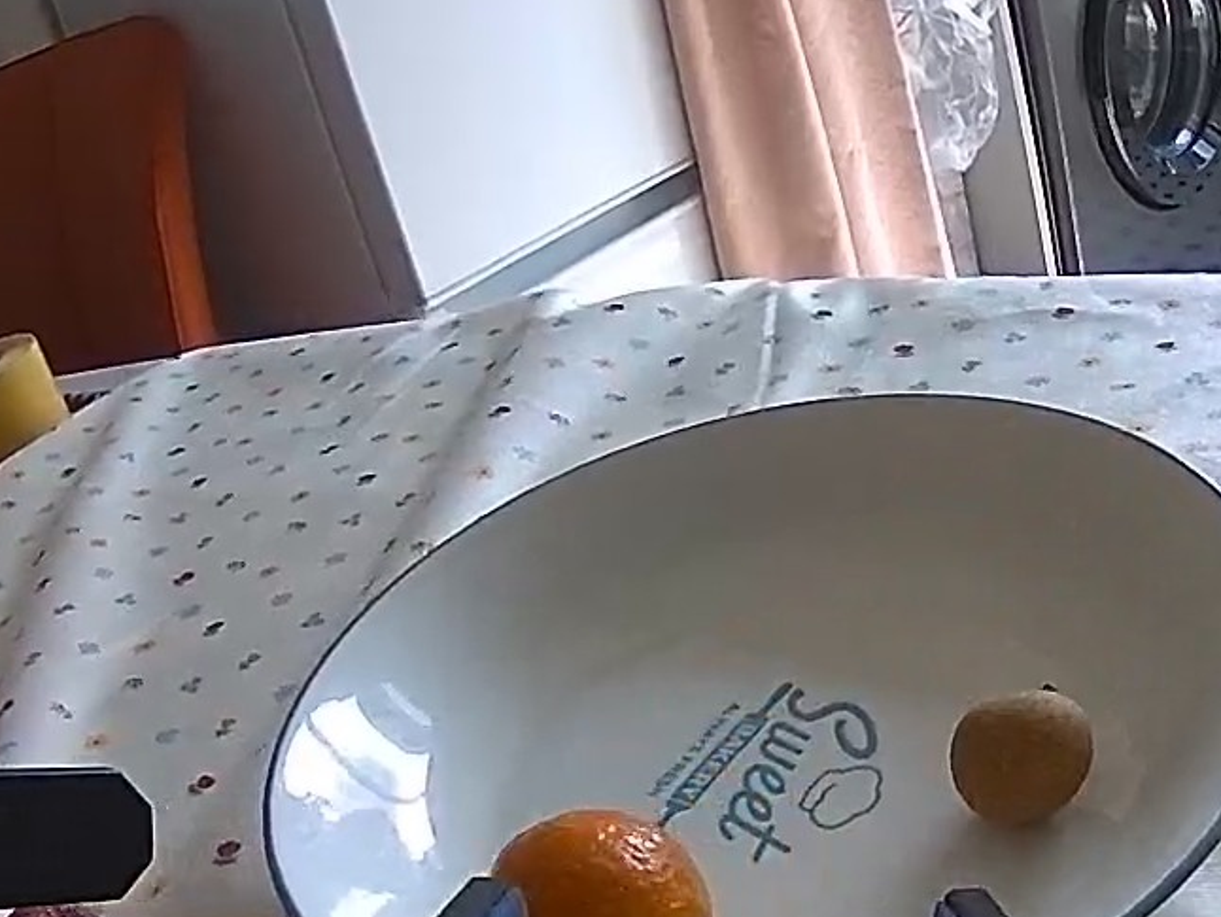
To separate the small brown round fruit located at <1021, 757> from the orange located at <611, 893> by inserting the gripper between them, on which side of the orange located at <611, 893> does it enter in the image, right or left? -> right
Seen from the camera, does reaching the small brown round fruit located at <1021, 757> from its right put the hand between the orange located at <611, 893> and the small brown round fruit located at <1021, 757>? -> no
